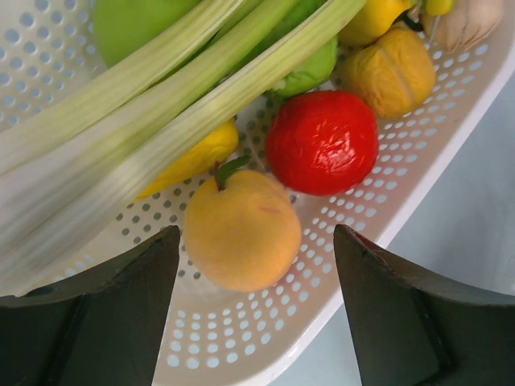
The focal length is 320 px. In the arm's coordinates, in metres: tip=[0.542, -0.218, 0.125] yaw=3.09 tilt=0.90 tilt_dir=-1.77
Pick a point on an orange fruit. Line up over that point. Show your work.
Orange fruit: pixel (241, 233)
Spot straight below the gripper: (247, 223)
Error right in the image ≈ -0.004 m
Error up in the image ≈ -0.006 m
Image right, in the arm's axes = (cos(yaw), sin(yaw)) = (cos(3.09), sin(3.09)) = (-0.999, 0.052)
Image up, in the arm's axes = (-sin(yaw), cos(yaw)) = (-0.052, -0.999)
Move = error right * image right + error up * image up = -0.004 * (-0.999, 0.052) + (-0.006) * (-0.052, -0.999) = (0.004, 0.006) m
Goal = tip + move = (0.542, -0.218) + (0.004, 0.006) = (0.546, -0.212) m
Distance to move = sqrt(0.004^2 + 0.006^2) = 0.007 m
Lined up before moving (within 0.02 m)? 0.007 < 0.02, so yes
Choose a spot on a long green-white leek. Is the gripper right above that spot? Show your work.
Long green-white leek: pixel (161, 121)
Spot straight below the gripper: (247, 223)
Error right in the image ≈ -0.044 m
Error up in the image ≈ 0.052 m
Image right, in the arm's axes = (cos(yaw), sin(yaw)) = (cos(3.09), sin(3.09)) = (-0.999, 0.052)
Image up, in the arm's axes = (-sin(yaw), cos(yaw)) = (-0.052, -0.999)
Move = error right * image right + error up * image up = -0.044 * (-0.999, 0.052) + 0.052 * (-0.052, -0.999) = (0.041, -0.054) m
Goal = tip + move = (0.542, -0.218) + (0.041, -0.054) = (0.583, -0.272) m
Distance to move = sqrt(0.041^2 + (-0.054)^2) = 0.068 m
Lined up (within 0.02 m)? 0.068 >= 0.02, so no
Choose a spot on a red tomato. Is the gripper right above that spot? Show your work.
Red tomato: pixel (322, 141)
Spot straight below the gripper: (247, 223)
Error right in the image ≈ 0.051 m
Error up in the image ≈ 0.050 m
Image right, in the arm's axes = (cos(yaw), sin(yaw)) = (cos(3.09), sin(3.09)) = (-0.999, 0.052)
Image up, in the arm's axes = (-sin(yaw), cos(yaw)) = (-0.052, -0.999)
Move = error right * image right + error up * image up = 0.051 * (-0.999, 0.052) + 0.050 * (-0.052, -0.999) = (-0.054, -0.047) m
Goal = tip + move = (0.542, -0.218) + (-0.054, -0.047) = (0.488, -0.265) m
Distance to move = sqrt((-0.054)^2 + (-0.047)^2) = 0.072 m
Lined up (within 0.02 m)? 0.072 >= 0.02, so no
